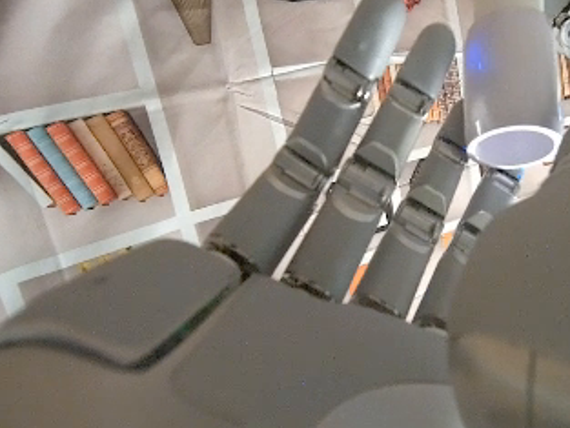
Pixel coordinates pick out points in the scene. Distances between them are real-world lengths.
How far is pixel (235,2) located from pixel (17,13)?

About 23.3 cm

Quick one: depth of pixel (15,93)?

About 55.2 cm

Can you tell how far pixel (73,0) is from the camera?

About 55.3 cm

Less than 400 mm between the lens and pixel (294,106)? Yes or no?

No

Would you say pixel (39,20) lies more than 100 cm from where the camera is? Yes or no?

No

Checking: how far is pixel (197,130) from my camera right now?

About 60.0 cm

